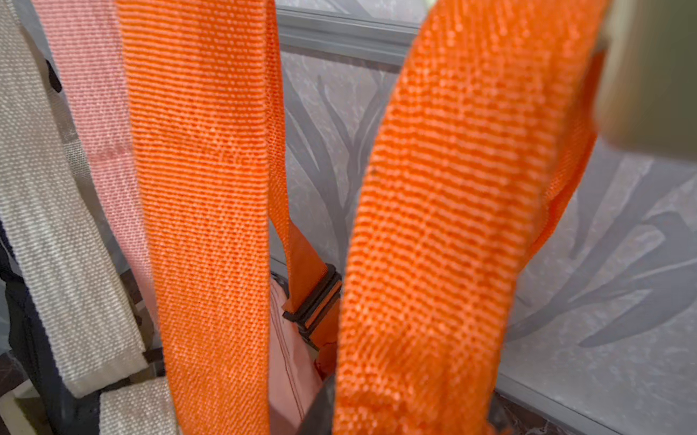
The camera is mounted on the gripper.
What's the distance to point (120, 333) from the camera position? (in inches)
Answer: 6.6 in
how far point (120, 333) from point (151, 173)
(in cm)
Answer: 8.8 cm
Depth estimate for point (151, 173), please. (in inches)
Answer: 4.3 in
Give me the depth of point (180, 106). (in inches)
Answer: 4.0 in
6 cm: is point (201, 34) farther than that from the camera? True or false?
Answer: True
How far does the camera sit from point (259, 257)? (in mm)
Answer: 111 mm
